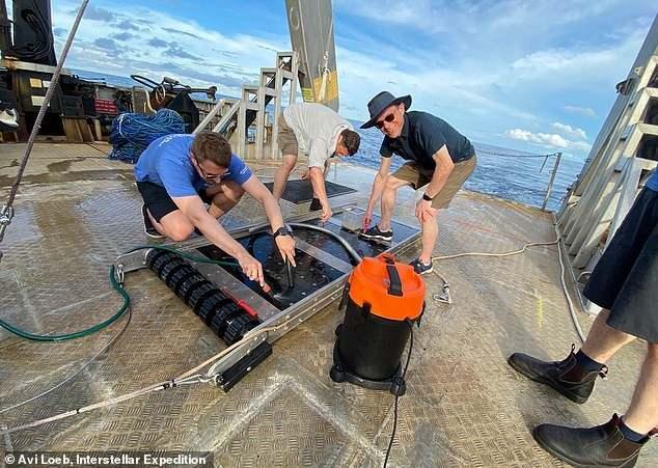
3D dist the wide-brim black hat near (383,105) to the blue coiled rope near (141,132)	286.1 cm
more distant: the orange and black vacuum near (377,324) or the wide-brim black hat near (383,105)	the wide-brim black hat
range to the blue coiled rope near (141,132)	381.0 cm
